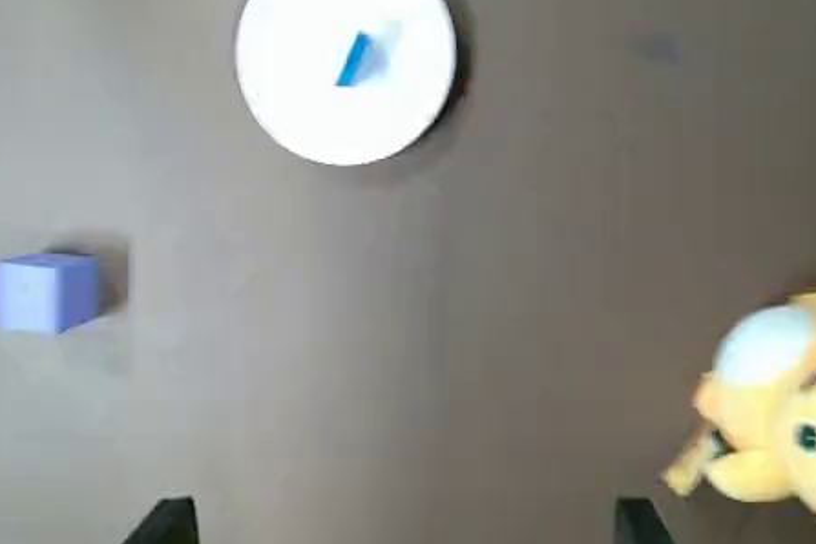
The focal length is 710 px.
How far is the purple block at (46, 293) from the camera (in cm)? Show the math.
True size ≈ 7.0 cm
Opposite edges: (46, 254), (46, 333)
Apparent size = 333 - 254 = 79 px
Depth = focal length · true size / apparent size = 710 · 7.0 / 79 = 62.9 cm
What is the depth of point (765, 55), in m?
0.578
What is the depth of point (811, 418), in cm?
42.7
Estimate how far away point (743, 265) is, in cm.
60.4
